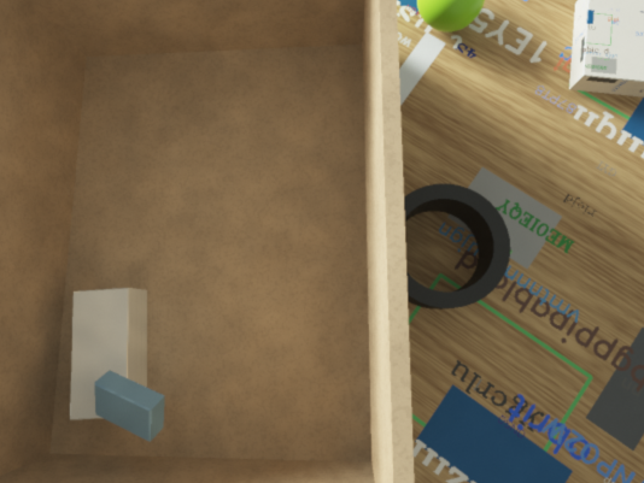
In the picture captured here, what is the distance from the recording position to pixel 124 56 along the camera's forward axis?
1.592ft

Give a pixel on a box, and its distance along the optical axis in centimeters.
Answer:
(621, 41), 43.4 centimeters

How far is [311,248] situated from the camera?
44.5cm

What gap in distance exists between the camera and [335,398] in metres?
0.424

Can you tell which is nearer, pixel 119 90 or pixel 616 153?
pixel 616 153

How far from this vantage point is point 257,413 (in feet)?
1.394

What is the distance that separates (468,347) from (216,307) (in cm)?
22.5

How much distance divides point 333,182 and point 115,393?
0.829 feet

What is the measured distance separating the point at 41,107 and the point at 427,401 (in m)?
0.421

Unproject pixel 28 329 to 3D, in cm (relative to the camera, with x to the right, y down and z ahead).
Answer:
(-24.4, 7.3, 39.8)

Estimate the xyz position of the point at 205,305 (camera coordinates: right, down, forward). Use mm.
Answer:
(-106, 58, 442)

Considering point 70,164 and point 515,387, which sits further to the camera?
point 70,164

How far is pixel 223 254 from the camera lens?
448 mm

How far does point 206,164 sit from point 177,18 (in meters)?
0.132

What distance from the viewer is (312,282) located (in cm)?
44.0

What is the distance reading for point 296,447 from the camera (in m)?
0.419

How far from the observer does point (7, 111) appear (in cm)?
37.2

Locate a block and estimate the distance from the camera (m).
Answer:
(129, 405), 0.358 m
